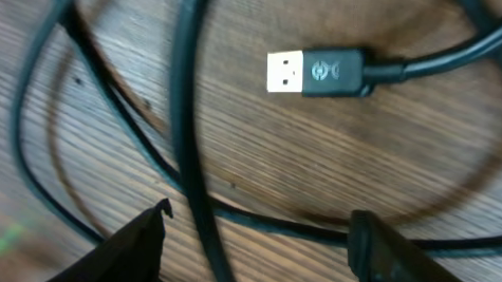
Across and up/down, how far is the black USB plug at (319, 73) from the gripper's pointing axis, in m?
0.017 m right, then 0.036 m up
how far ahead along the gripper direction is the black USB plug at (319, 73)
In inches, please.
about 0.9 in
